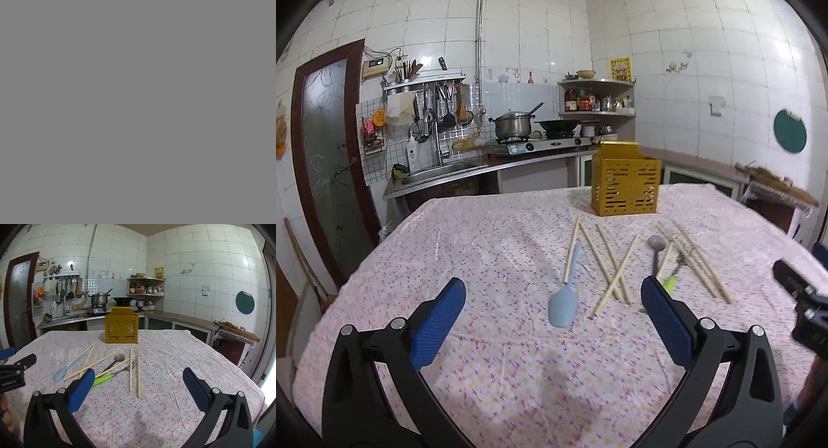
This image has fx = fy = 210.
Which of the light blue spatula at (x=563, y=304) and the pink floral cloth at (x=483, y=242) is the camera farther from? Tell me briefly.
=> Looks like the pink floral cloth.
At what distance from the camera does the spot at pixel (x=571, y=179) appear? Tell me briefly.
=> Approximately 150.7 centimetres.
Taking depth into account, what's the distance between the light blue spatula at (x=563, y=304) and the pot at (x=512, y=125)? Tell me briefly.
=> 124.4 centimetres or so.
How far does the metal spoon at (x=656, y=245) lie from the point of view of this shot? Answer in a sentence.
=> It's 33.9 centimetres away.
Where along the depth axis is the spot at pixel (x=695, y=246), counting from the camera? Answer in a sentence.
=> That's 33.1 centimetres.
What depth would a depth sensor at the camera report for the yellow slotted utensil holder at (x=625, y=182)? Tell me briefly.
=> 44.0 centimetres, roughly.
